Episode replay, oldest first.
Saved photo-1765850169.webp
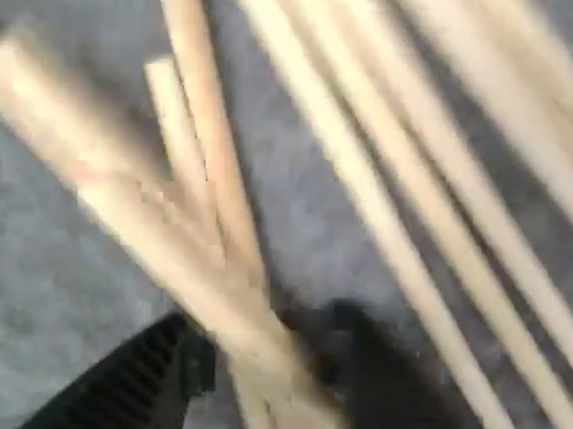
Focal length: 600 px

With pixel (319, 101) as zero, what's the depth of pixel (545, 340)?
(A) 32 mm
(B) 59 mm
(A)
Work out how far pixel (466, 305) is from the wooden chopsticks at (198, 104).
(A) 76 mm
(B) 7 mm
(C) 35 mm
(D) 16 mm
(A)
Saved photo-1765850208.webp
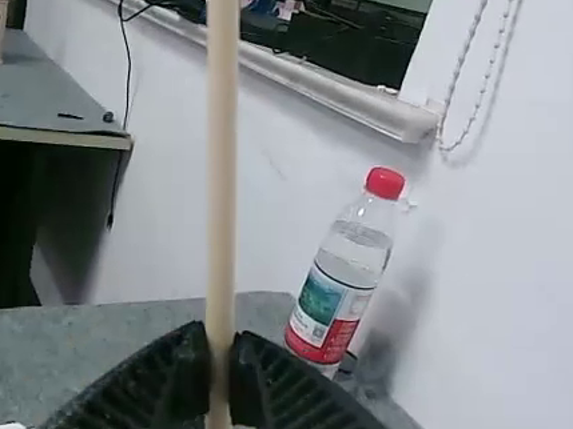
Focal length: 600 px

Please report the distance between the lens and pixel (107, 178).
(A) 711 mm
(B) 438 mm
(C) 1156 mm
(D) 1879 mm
(C)
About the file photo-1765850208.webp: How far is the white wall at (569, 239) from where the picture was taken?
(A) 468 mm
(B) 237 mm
(A)
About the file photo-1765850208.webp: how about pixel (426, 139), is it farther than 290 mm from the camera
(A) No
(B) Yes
(B)
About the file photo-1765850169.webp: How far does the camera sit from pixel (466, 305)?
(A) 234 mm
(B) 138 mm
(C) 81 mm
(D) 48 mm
(B)
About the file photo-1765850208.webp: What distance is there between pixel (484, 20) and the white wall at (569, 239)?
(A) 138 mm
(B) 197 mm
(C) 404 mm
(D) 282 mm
(B)
